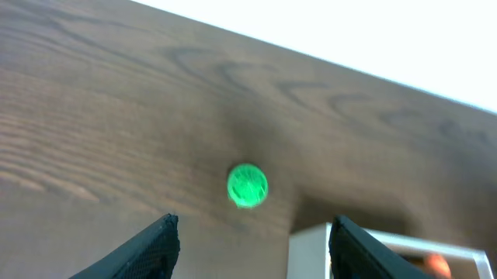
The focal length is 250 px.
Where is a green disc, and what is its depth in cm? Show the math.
Pixel: (247, 181)
Edge pixels: (247, 163), (247, 207)
Size in pixels = 207 − 163 = 44 px
True size ≈ 5.6 cm
Distance from the camera = focal length × true size / size in pixels = 250 × 5.6 / 44 = 31.8 cm
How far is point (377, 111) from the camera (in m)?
0.47
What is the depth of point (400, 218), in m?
0.38
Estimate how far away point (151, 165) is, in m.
0.33
